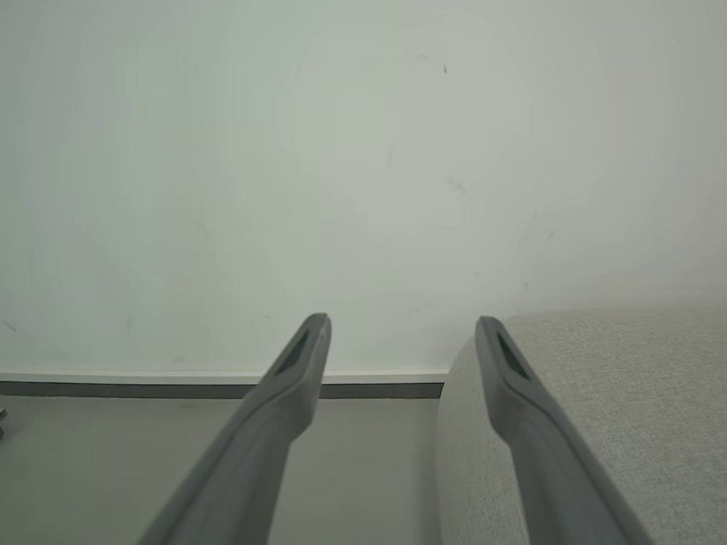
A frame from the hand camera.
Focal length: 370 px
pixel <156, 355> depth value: 31.3 in.
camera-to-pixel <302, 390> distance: 3.3 in.
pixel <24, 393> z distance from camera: 34.6 in.
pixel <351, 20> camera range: 20.4 in.
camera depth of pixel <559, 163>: 21.5 in.
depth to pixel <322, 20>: 20.6 in.
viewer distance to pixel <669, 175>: 20.7 in.
